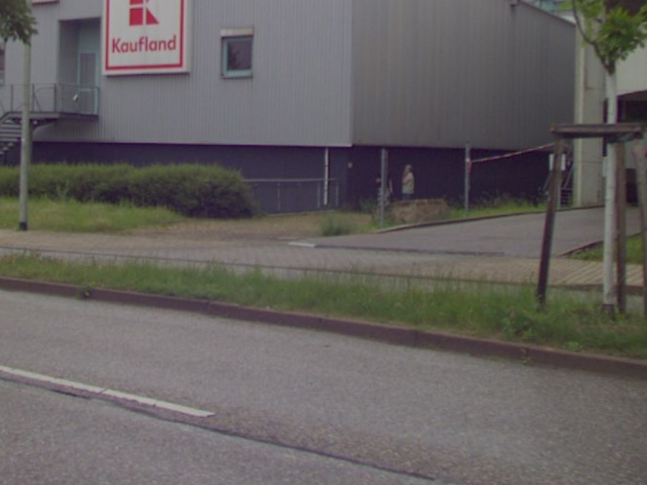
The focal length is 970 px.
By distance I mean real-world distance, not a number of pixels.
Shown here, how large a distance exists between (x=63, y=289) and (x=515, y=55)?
3773 cm

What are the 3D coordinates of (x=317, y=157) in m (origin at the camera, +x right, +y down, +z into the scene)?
(-0.25, -2.77, 32.58)

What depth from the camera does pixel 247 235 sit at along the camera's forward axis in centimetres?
2248

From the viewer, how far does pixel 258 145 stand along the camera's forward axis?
109 feet

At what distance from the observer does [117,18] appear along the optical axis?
116 ft

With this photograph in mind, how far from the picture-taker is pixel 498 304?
9.13 m

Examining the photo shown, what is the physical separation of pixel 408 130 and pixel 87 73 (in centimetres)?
1370

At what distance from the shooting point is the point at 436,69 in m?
37.6

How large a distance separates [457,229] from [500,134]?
82.3 feet

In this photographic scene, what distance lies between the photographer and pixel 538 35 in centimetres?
4894

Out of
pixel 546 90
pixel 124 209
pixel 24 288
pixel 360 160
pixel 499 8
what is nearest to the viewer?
pixel 24 288

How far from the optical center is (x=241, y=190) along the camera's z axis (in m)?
26.5

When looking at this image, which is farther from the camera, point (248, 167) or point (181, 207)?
point (248, 167)

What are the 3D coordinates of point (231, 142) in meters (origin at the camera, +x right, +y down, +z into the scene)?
(-3.21, -3.37, 33.62)

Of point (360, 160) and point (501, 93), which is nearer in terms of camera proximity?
point (360, 160)

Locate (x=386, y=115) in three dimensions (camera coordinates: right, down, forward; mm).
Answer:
(2127, -4281, 33890)

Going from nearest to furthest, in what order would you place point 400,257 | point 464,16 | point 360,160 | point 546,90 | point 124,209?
point 400,257, point 124,209, point 360,160, point 464,16, point 546,90

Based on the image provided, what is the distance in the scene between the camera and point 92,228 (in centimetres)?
2173

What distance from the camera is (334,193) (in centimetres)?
3209

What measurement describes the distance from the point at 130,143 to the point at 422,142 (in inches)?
428

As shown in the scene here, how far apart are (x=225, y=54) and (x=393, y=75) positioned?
5.89 m

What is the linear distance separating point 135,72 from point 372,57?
895 centimetres

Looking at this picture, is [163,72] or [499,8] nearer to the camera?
[163,72]
